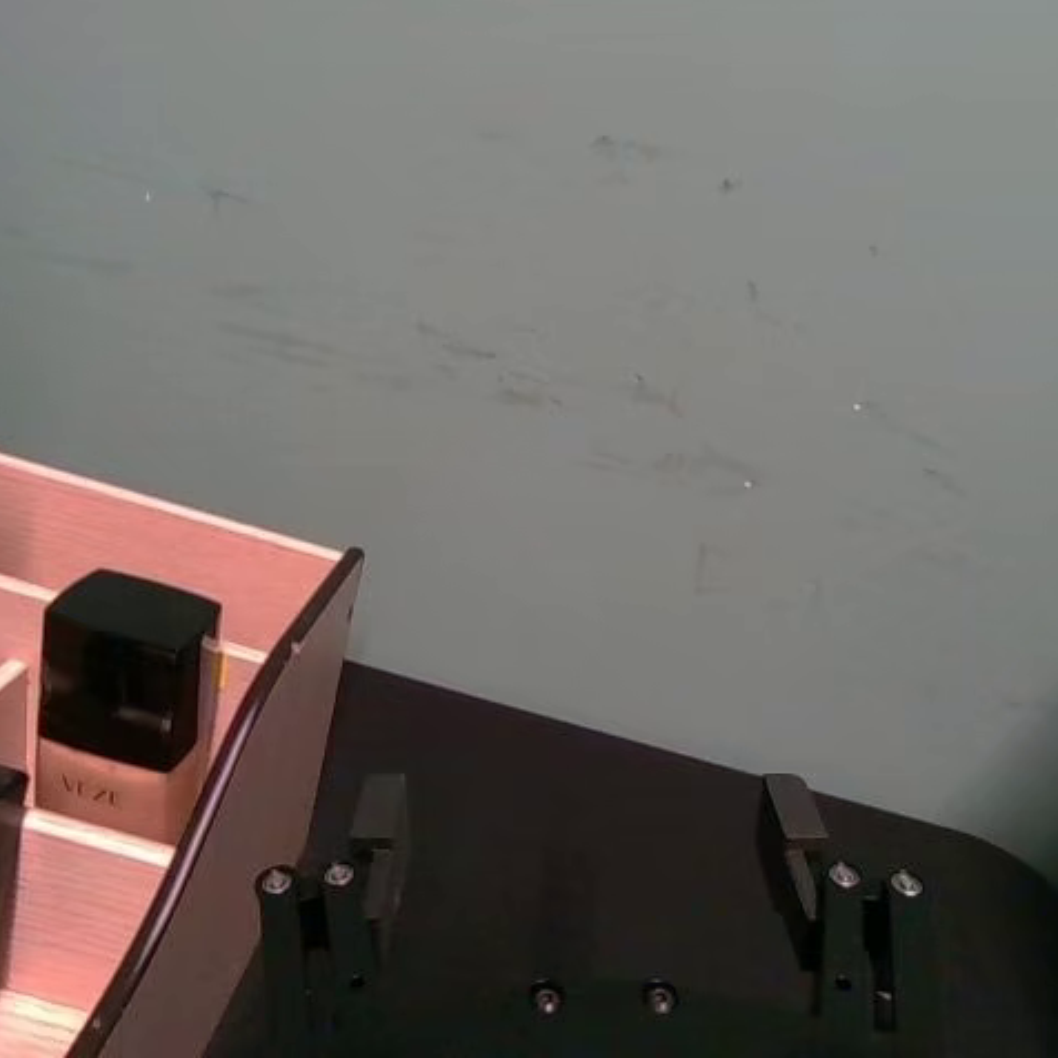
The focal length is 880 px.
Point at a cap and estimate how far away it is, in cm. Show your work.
Location: (121, 647)
Opposite edges: (106, 756), (139, 579)
Size in the image = sqrt((139 - 106)^2 + (756 - 579)^2) = 180 px
Real size: about 4.7 cm
Distance from the camera = focal length * real size / size in the image = 880 * 4.7 / 180 = 23.0 cm
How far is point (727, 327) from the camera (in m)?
0.406
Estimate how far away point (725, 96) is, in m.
0.370
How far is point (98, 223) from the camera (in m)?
0.416
